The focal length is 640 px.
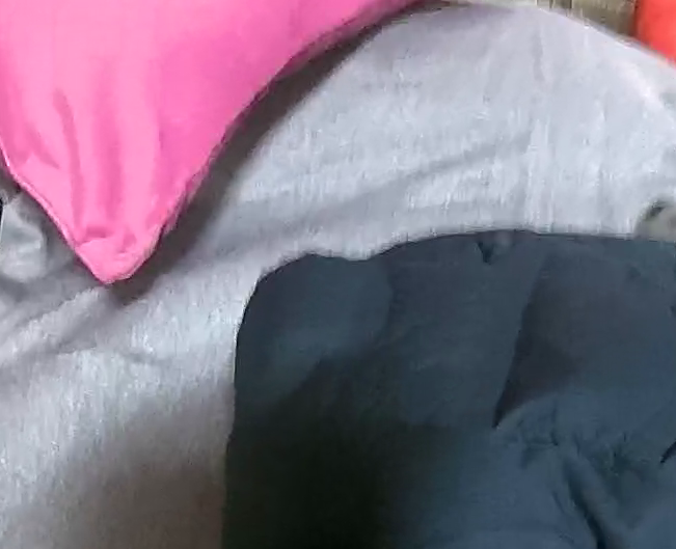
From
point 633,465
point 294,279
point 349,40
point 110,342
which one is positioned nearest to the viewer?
point 633,465

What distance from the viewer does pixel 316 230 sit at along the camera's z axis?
313mm

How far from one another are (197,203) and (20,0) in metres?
0.155

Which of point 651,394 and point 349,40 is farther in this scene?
point 349,40

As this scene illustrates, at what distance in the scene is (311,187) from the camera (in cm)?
35.7

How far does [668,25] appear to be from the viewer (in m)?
0.532

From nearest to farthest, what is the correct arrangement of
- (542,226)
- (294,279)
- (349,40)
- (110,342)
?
(294,279) < (110,342) < (542,226) < (349,40)

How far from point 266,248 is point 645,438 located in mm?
194

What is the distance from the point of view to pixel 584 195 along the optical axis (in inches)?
13.21

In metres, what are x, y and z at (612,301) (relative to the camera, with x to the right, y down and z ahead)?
(0.086, 0.005, 0.191)

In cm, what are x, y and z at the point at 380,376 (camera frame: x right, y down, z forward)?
(1.1, 2.6, 16.2)

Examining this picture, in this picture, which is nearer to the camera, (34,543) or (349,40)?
(34,543)

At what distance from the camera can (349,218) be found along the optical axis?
32.3cm

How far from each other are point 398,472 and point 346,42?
308 mm

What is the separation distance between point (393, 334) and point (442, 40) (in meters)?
0.265

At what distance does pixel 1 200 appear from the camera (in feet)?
1.172

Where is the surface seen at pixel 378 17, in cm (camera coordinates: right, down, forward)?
(1.8, -15.3, 35.4)

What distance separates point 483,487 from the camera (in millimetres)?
126

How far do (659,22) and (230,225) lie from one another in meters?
0.463

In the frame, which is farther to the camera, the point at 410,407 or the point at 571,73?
the point at 571,73

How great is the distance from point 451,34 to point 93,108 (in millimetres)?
231

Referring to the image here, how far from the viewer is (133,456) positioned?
0.210m

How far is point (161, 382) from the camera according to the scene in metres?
0.236
